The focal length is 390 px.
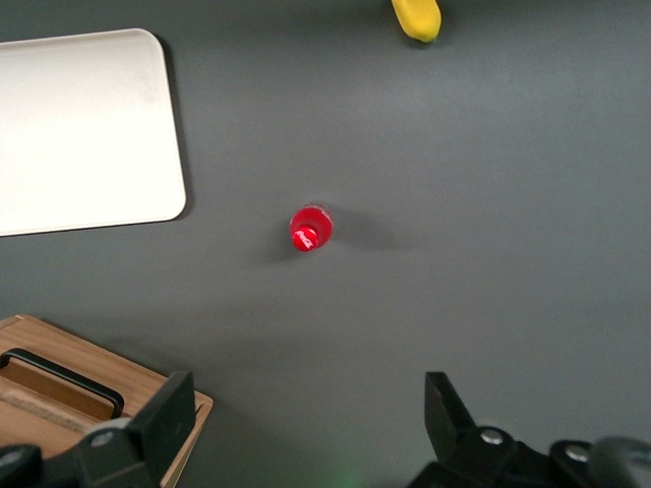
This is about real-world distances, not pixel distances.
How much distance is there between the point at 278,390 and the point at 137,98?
0.504m

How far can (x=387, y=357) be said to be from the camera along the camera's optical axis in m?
0.634

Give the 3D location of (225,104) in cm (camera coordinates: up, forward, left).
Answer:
(20.5, 57.0, 15.3)

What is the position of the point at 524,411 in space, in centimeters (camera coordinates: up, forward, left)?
(-27.8, 64.7, -32.3)

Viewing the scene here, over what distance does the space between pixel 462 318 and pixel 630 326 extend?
0.270 metres

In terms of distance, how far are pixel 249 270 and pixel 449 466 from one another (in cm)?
55.1

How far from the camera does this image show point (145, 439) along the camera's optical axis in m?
0.105

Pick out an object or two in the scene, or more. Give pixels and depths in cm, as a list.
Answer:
- cabinet (92, 391): 52.7 cm
- black handle (61, 371): 53.0 cm

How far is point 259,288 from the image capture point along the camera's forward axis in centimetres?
61.7

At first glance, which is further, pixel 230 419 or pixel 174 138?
pixel 230 419

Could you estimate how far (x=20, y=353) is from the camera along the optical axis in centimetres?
52.5

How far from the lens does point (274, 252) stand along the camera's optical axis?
1.990 ft

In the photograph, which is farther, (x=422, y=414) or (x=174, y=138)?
(x=422, y=414)

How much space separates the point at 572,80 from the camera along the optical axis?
21.94 inches

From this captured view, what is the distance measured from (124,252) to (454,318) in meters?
0.531

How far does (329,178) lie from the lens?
586 mm

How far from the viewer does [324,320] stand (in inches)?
24.60

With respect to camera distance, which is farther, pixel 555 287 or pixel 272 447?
pixel 272 447
